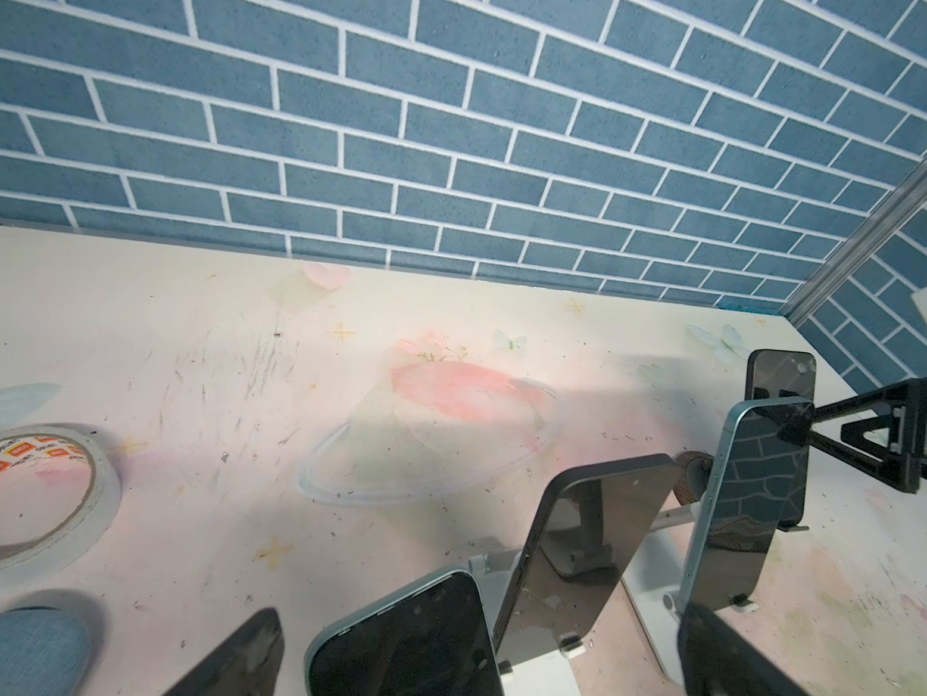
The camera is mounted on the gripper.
- how far up or down should you move the gripper, in its own frame, to line up on the white stand at (542, 691)? Answer in a sentence.
- Measured in the wrist cam image, the white stand at (542, 691)'s vertical distance from the end effector's aim line is 8 inches down.
- Could you estimate how far the white stand at (542, 691) is from the camera? Answer in a sentence.
- The white stand at (542, 691) is at a depth of 10 inches.
- Could you work out how far sideways the hand must move to line up with the dark phone at (780, 370)? Answer in a sentence.
- Compared with the fingertips, the dark phone at (780, 370) sits off to the side by 10 inches right.
- Project the fingertip-to-dark phone at (780, 370) vector onto the approach axis: how long is it? Answer in a sentence.
- The gripper's remaining advance to be level with the dark phone at (780, 370) is 10 inches.
